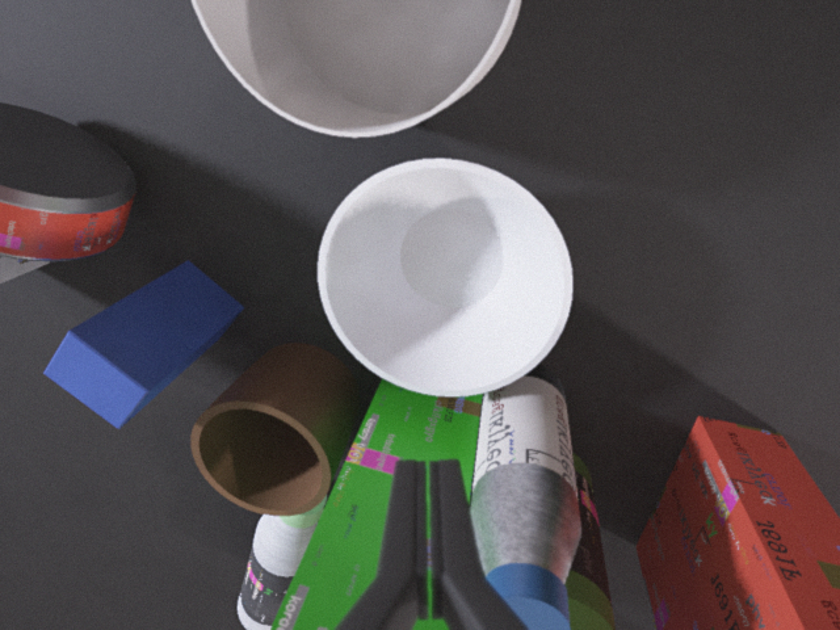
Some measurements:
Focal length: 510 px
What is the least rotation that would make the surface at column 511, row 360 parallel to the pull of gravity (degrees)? 29
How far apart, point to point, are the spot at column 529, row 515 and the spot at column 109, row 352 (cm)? 18.9
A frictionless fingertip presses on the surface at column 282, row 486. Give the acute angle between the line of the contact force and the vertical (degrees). 88
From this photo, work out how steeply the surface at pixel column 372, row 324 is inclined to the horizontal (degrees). 57
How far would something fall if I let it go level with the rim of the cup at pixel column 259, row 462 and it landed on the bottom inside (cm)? 6.1
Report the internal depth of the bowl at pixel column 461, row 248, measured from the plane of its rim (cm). 3.9
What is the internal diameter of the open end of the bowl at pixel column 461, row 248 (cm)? 10.7
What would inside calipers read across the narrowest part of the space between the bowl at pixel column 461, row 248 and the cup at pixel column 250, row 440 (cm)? 3.6
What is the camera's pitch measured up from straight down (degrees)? 28
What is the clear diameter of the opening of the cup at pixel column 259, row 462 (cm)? 6.8
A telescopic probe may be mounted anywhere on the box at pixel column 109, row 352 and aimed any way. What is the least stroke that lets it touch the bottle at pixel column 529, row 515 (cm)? 14.9
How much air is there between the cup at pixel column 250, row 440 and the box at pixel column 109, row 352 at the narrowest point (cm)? 2.3
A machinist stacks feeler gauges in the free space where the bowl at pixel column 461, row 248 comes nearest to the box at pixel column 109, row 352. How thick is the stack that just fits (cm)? 7.1
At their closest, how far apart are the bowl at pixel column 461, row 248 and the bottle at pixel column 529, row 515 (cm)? 1.3
